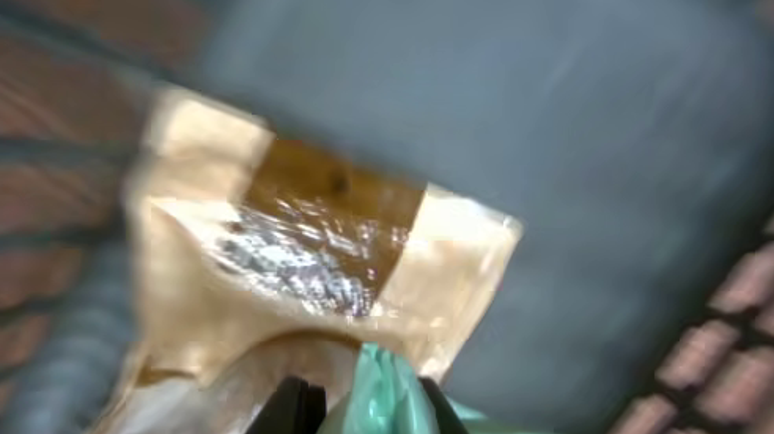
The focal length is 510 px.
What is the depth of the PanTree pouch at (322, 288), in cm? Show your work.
True size: about 16.2 cm
Opposite edges: (129, 214), (463, 342)
Size in pixels = sqrt((463 - 129)^2 + (342 - 214)^2) = 358 px
Distance from the camera = focal length * true size / size in pixels = 510 * 16.2 / 358 = 23.1 cm
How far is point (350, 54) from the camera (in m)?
0.22
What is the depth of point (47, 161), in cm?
17.1
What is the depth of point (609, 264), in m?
0.23
